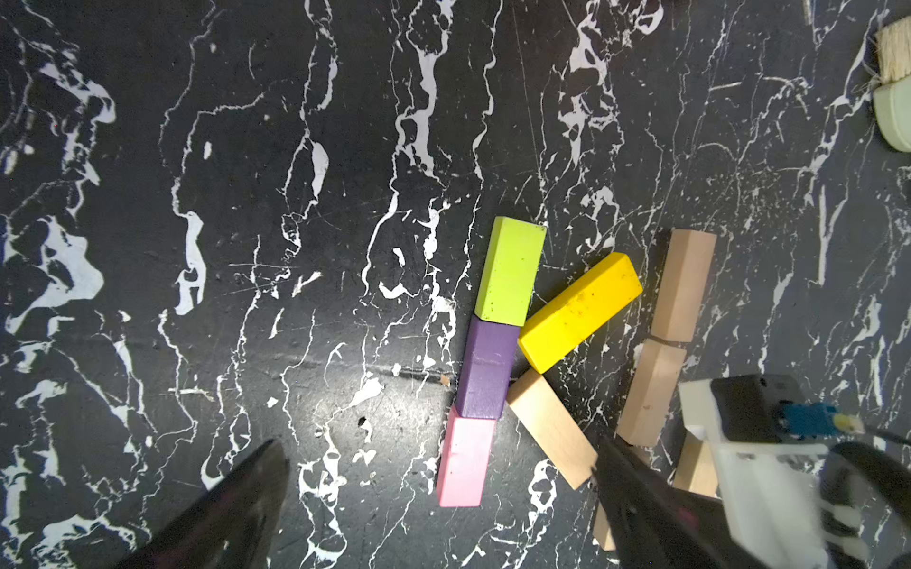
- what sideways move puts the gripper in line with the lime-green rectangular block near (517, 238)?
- 1.7 in to the right
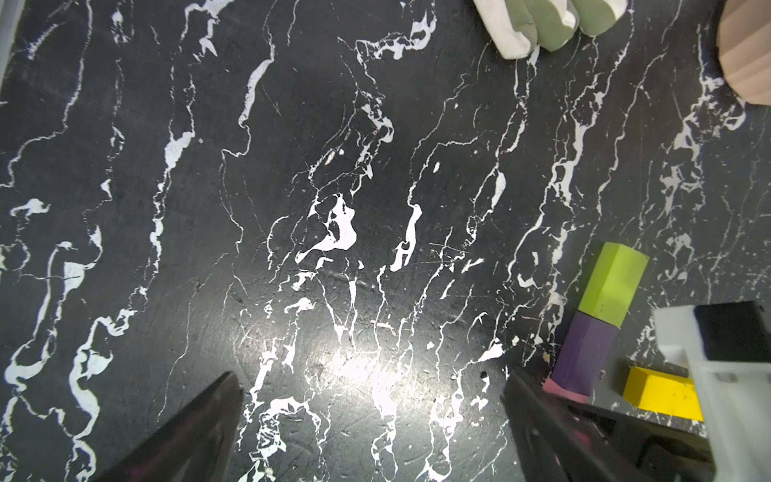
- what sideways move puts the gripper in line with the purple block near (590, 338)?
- 6.9 in to the right
